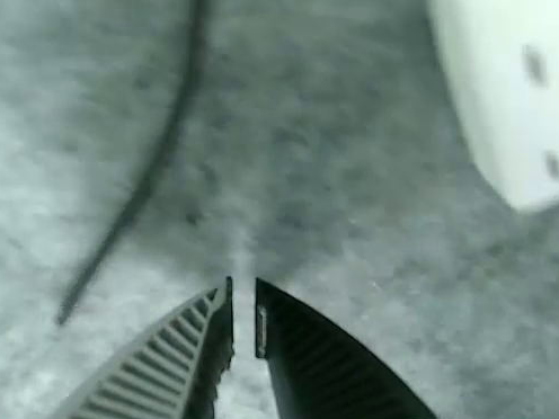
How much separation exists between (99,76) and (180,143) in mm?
20

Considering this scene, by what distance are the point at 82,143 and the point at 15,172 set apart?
16 mm

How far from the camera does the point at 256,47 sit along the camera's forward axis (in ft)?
0.325

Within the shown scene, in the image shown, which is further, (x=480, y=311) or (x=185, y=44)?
(x=480, y=311)

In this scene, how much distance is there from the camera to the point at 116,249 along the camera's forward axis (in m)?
0.120

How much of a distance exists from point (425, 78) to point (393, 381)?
0.194 feet

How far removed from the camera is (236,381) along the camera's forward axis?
0.460 ft

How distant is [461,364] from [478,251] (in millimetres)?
38

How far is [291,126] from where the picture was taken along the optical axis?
0.353ft

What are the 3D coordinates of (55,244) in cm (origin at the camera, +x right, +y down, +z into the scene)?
(-5.2, 0.8, 11.9)

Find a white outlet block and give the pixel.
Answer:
(548, 71)

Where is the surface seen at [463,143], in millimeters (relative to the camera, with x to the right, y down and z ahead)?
(40, -14, 111)

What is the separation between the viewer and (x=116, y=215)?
116 mm

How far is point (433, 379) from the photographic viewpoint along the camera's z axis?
146 mm

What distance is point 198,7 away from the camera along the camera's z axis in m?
0.095

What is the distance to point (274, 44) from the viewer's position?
99mm
